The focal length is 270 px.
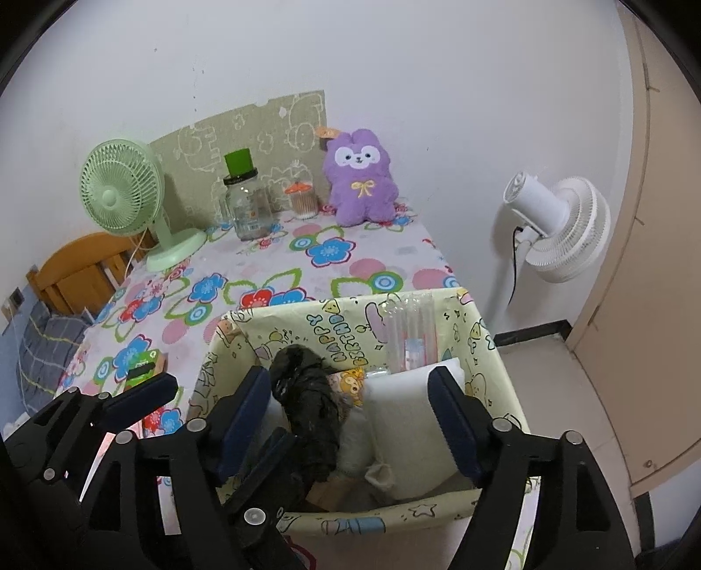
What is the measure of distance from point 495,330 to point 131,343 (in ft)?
3.825

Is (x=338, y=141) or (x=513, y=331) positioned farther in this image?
(x=513, y=331)

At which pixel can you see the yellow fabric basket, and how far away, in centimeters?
[482,346], 15.6 centimeters

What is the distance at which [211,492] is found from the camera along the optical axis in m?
0.049

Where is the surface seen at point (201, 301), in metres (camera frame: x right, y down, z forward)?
(-0.235, 0.001, 0.389)

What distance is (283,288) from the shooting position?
0.385 meters

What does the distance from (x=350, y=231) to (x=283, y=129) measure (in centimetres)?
29.6

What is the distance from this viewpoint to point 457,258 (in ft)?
2.475

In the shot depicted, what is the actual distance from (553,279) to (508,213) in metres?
0.255

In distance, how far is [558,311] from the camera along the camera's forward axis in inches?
38.53

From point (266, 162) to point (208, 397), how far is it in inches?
22.21

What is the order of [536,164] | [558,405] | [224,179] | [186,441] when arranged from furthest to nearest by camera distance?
[558,405] → [536,164] → [224,179] → [186,441]

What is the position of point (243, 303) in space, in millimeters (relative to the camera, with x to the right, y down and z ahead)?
(-151, 4, 370)

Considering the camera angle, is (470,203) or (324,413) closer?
(324,413)

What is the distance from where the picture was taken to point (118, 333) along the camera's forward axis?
353mm

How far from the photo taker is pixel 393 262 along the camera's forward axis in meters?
0.403

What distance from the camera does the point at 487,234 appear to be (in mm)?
703

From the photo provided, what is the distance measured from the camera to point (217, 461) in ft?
0.204
